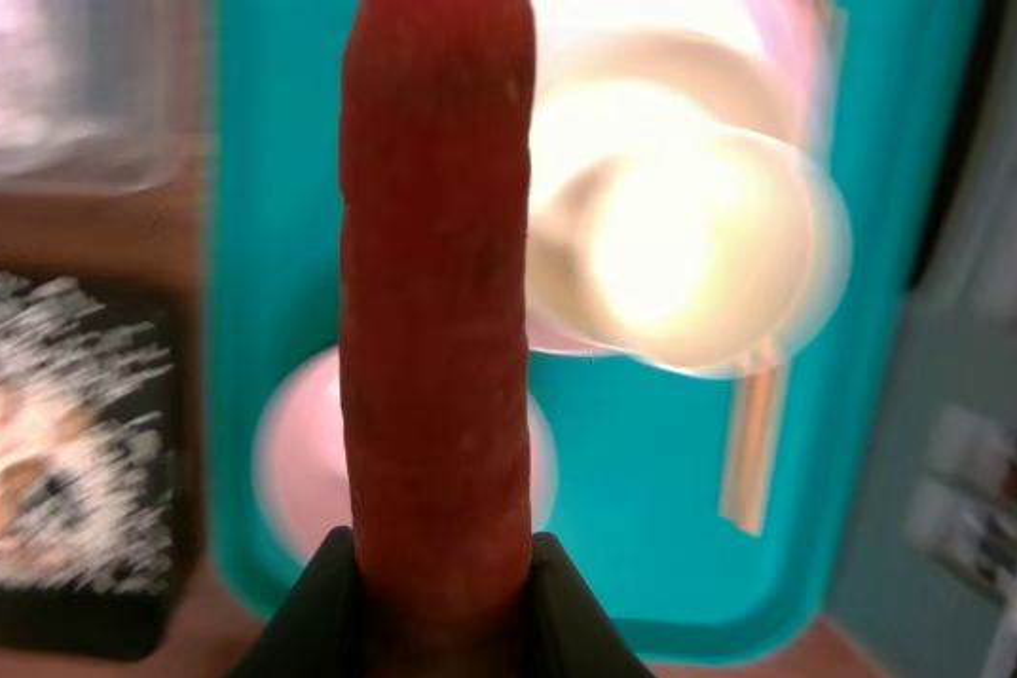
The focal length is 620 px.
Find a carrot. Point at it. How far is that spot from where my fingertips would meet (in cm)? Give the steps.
Where the fingertips would meet: at (437, 562), depth: about 9.5 cm
Carrot: at (439, 54), depth: about 6.2 cm
Ahead = object depth - fingertip depth = 6.2 - 9.5 = -3.3 cm
Right of the fingertips: about 0.0 cm
Down from the fingertips: about -6.3 cm
Total distance = sqrt(ahead^2 + right^2 + down^2) = sqrt((-3.3)^2 + 0.0^2 + (-6.3)^2) = 7.1 cm
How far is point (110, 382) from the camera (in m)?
0.304
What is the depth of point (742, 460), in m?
0.298
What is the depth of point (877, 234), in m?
0.271
